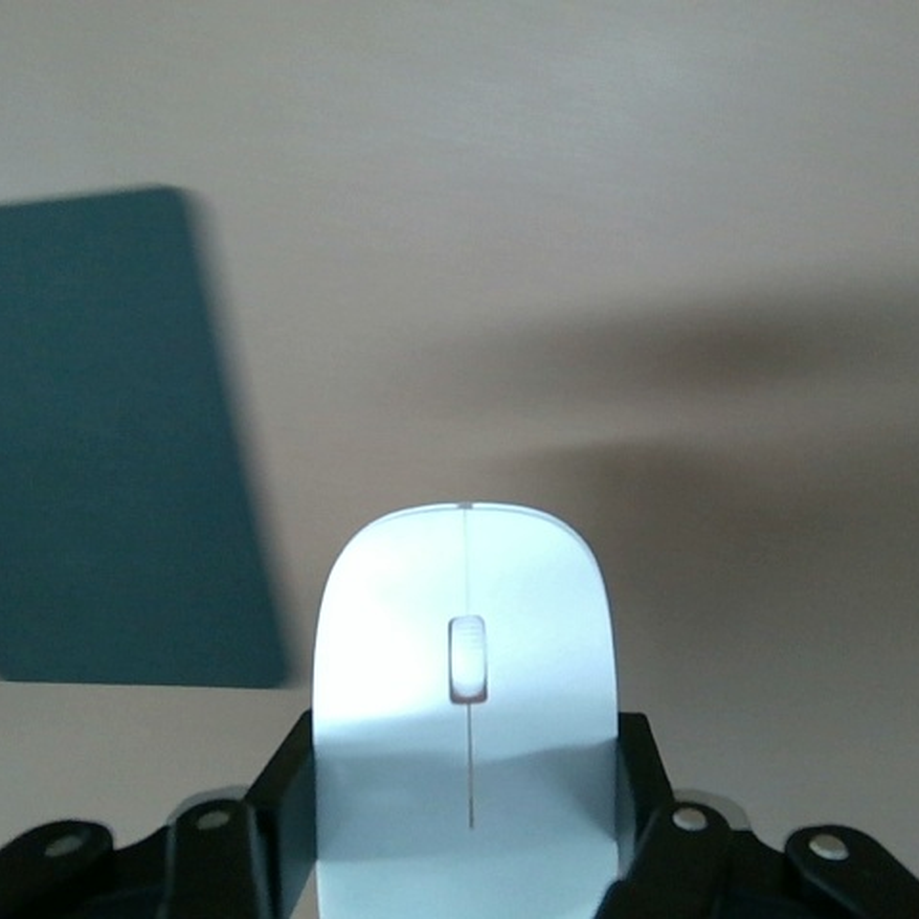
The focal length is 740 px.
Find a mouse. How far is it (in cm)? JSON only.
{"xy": [468, 709], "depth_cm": 14.1}
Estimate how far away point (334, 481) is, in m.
0.29
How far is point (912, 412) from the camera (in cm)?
24.7
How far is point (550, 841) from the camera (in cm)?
14.1
